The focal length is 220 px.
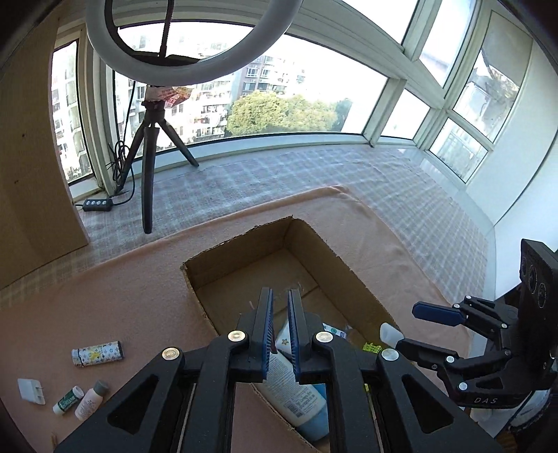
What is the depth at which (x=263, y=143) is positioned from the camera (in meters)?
0.515

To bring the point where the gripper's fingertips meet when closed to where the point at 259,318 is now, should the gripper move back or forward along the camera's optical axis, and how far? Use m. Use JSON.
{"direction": "back", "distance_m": 0.038}

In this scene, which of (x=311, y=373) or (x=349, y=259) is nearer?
(x=311, y=373)

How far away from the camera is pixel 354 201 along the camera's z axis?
45.9 cm

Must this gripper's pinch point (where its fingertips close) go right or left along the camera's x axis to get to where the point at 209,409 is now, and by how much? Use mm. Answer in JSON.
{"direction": "left", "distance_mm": 19}

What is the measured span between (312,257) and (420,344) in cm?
18.9

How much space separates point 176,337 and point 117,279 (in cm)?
11.9

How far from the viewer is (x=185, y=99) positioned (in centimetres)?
25.3

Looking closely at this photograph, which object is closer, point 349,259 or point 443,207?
point 349,259

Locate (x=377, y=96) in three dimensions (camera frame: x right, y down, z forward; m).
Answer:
(0.375, -0.546, 0.635)

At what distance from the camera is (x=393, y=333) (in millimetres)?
159

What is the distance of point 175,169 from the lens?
0.395 metres

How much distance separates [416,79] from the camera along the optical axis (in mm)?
529

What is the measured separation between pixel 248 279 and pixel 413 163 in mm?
962

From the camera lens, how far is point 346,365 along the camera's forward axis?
0.197 feet

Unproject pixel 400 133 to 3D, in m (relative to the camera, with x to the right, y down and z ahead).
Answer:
(0.683, -0.595, 0.977)

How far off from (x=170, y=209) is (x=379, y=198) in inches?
19.46

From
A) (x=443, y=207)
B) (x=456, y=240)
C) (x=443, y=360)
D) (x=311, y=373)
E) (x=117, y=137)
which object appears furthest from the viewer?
(x=443, y=207)

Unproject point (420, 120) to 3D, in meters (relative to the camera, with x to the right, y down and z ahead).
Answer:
(0.891, -0.745, 0.991)

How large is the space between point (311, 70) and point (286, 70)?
8.2 cm

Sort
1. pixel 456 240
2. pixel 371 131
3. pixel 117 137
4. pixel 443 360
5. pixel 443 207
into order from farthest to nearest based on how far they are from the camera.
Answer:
1. pixel 371 131
2. pixel 443 207
3. pixel 456 240
4. pixel 117 137
5. pixel 443 360

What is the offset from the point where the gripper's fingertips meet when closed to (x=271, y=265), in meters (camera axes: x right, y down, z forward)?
(-0.012, 0.004, 0.174)

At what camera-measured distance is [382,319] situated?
23.4cm

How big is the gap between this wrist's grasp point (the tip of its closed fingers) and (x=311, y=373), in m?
0.069

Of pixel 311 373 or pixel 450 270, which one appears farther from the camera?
pixel 450 270

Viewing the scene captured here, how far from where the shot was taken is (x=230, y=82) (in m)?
0.366

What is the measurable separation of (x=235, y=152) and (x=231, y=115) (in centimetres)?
9.1
